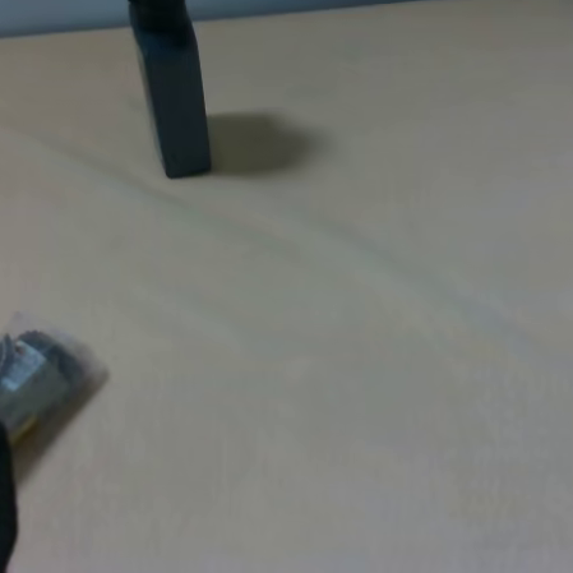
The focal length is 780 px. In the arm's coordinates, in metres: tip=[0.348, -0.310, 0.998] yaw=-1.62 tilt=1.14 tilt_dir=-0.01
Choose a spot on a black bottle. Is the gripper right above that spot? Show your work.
Black bottle: at (170, 75)
Going straight down, the gripper lands: below the picture
Error right in the picture ≈ -0.075 m
Error up in the picture ≈ 0.351 m
Picture right, in the arm's axes = (cos(yaw), sin(yaw)) = (cos(-1.62), sin(-1.62)) = (-0.049, -0.999)
Picture up, in the arm's axes = (-sin(yaw), cos(yaw)) = (0.999, -0.049)
Move = error right · picture right + error up · picture up = -0.075 · (-0.049, -0.999) + 0.351 · (0.999, -0.049) = (0.354, 0.058) m
New position = tip + move = (0.348, -0.310) + (0.354, 0.058) = (0.702, -0.252) m
Distance to move = √(0.354² + 0.058²) = 0.359 m
Lined up (within 0.02 m)? 0.359 ≥ 0.02, so no
